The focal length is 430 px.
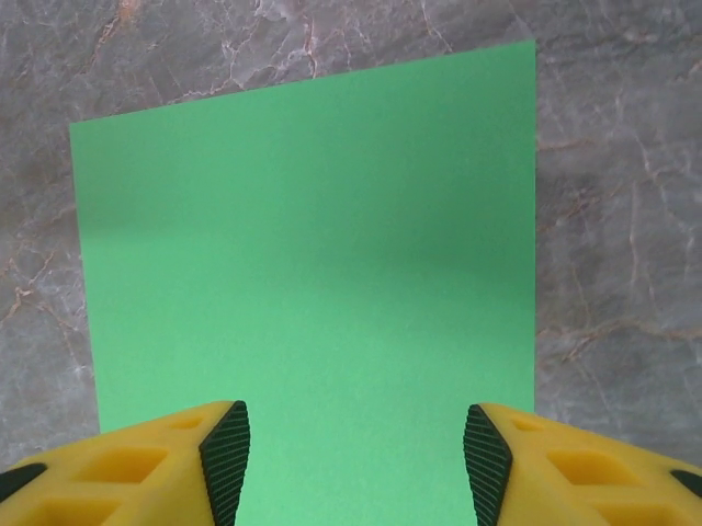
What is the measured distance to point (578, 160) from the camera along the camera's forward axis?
114mm

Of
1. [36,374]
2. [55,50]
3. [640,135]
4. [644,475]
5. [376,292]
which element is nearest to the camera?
[644,475]

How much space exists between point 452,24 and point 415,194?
0.162 ft

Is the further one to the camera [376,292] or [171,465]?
[376,292]

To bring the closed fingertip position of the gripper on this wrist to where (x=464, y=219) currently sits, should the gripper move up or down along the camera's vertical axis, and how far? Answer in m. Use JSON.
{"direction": "up", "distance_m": 0.047}

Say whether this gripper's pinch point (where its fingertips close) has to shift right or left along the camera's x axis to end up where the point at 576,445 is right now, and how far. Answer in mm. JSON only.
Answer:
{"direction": "right", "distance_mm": 36}

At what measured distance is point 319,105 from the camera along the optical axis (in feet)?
0.462

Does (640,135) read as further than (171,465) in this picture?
Yes

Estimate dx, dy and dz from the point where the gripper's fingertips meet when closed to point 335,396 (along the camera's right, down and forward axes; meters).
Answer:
(-0.008, 0.013, 0.057)

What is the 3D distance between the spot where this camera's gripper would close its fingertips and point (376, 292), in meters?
0.053

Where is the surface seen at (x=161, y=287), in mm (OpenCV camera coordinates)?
(-80, 12, 177)

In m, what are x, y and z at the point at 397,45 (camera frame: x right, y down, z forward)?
(0.013, -0.065, 0.129)

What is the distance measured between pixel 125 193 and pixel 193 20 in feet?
0.244

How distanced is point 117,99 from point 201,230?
0.068 metres

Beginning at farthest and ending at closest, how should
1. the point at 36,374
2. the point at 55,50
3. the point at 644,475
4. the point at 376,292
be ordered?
the point at 36,374
the point at 55,50
the point at 376,292
the point at 644,475

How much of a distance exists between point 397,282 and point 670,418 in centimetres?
8.2

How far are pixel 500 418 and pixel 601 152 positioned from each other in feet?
0.248

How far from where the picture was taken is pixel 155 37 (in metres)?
0.164

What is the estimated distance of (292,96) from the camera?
144 millimetres

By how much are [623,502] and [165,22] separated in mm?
195

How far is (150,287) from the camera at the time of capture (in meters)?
0.179

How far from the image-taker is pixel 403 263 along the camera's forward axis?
0.136m

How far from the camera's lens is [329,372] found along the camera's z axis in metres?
0.150

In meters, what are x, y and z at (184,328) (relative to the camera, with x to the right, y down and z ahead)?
(-0.070, 0.028, 0.174)

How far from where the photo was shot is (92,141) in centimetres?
18.4

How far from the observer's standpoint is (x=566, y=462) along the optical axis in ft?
0.231

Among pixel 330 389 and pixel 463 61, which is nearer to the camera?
pixel 463 61
